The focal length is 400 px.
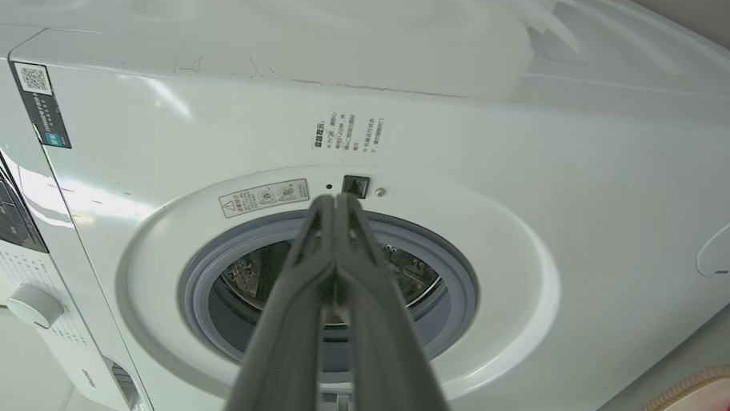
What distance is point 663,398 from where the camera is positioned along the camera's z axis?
0.412m

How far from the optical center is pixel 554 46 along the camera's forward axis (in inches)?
15.81

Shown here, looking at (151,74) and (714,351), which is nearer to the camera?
(151,74)

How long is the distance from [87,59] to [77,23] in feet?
0.218

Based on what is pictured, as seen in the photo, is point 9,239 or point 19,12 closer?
point 19,12

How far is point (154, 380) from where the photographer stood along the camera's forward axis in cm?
53.3

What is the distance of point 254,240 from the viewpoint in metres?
0.370

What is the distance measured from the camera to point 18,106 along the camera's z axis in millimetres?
246

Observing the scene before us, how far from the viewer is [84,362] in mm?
509

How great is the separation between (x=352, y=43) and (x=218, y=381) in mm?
514

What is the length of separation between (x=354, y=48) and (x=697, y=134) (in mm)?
268

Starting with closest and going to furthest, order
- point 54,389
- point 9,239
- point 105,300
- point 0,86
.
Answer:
point 0,86
point 9,239
point 105,300
point 54,389

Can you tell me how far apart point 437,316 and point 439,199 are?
0.234 m

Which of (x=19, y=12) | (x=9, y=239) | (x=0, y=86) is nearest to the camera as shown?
(x=0, y=86)

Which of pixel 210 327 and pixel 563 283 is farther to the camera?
pixel 210 327

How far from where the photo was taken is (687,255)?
0.401m

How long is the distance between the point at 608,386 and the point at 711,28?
1.713 feet

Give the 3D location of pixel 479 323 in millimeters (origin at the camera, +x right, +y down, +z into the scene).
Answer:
(138, 143, 498)

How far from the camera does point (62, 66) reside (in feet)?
0.747

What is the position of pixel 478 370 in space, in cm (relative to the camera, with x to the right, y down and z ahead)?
(15.7, 23.1, 57.3)

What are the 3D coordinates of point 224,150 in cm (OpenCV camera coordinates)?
(-10.4, -4.1, 27.9)

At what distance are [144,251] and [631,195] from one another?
0.443m

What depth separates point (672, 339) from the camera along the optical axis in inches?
20.53
